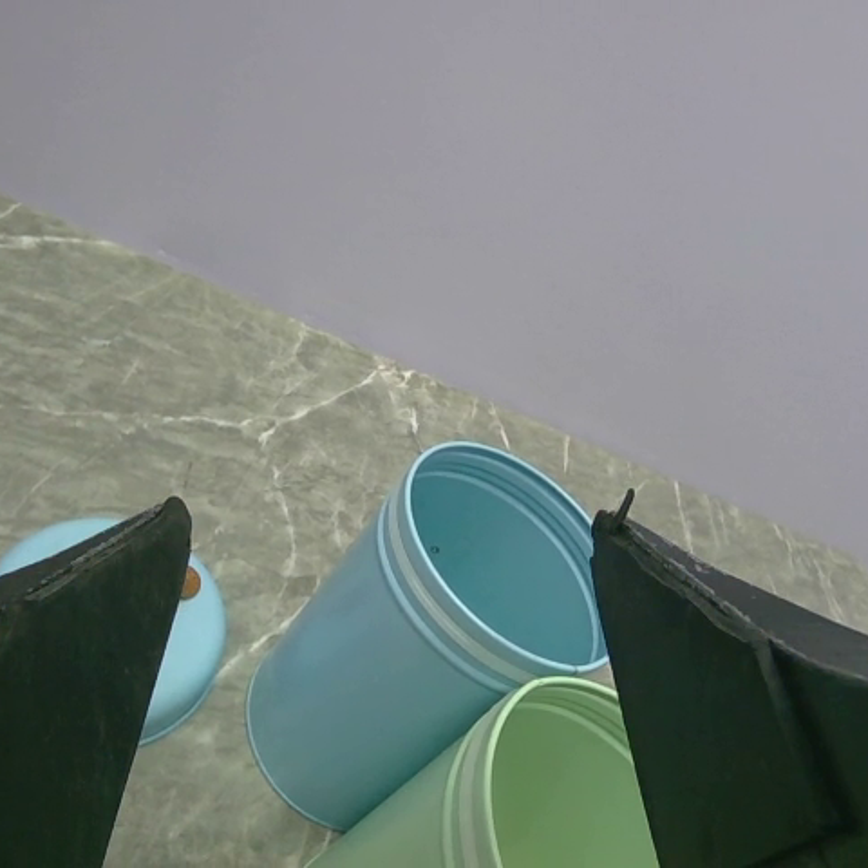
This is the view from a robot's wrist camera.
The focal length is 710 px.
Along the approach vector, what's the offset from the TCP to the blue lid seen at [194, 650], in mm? Roughly 48 mm.
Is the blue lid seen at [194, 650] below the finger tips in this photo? Yes.
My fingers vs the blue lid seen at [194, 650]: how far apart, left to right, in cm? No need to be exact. Left 10 cm.
